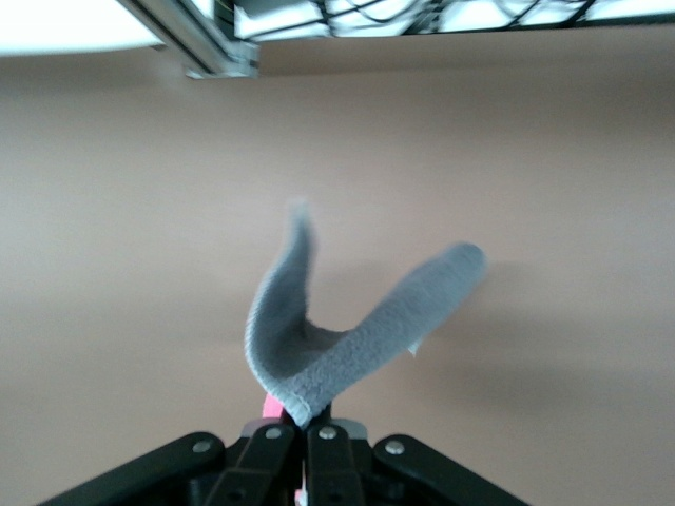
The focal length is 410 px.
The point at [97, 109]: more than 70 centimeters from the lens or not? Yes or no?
No.
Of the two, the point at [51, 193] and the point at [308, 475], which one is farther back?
The point at [51, 193].
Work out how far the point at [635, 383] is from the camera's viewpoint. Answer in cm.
41.8 centimeters.
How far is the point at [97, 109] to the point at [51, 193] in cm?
12.6 centimeters.
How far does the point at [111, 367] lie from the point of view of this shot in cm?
50.9 centimeters.
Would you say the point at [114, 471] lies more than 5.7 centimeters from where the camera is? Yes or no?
Yes.
